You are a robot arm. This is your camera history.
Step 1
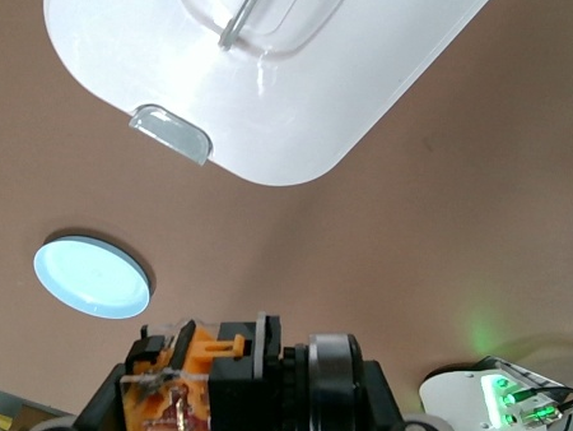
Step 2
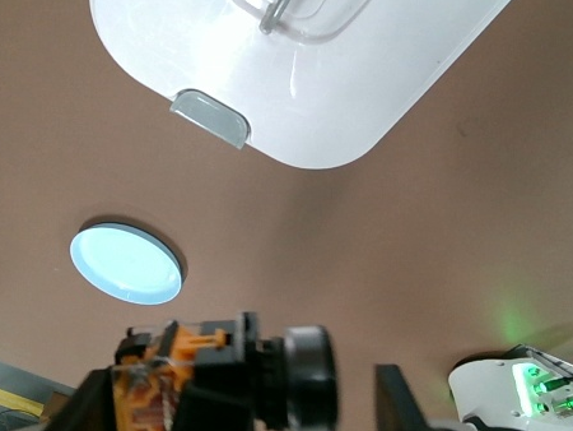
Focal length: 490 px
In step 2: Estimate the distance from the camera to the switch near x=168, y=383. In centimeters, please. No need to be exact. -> The depth is 14 centimeters.
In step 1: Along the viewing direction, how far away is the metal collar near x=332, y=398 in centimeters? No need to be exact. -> The camera is 13 centimeters from the metal collar near x=332, y=398.
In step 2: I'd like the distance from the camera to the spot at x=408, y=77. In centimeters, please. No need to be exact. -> The camera is 34 centimeters from the spot at x=408, y=77.
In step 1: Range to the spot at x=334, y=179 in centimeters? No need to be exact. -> Depth: 58 centimeters.
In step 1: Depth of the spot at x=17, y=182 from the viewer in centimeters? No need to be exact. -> It's 67 centimeters away.
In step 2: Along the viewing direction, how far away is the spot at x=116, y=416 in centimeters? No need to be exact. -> Maybe 14 centimeters.
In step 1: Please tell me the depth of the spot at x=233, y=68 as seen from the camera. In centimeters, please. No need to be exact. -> That's 34 centimeters.
